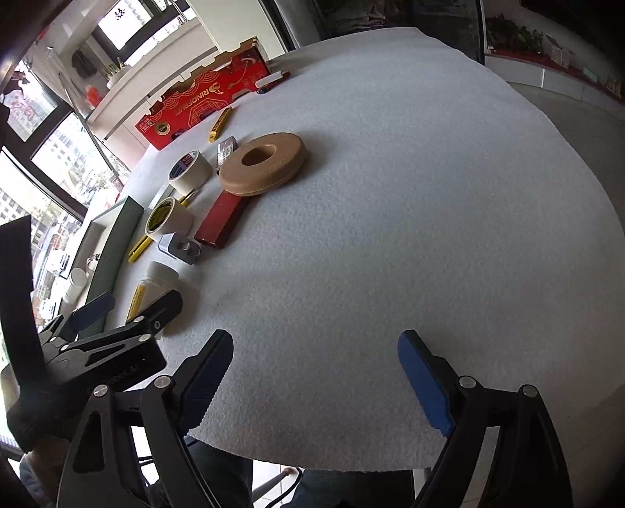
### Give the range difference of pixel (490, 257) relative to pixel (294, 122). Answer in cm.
-12.5

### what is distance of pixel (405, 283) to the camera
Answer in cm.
13.4

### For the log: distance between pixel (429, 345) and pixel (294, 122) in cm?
26.4

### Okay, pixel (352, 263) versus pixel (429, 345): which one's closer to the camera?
pixel (429, 345)

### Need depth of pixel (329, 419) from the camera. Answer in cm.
11.4

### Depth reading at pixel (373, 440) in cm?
10.1

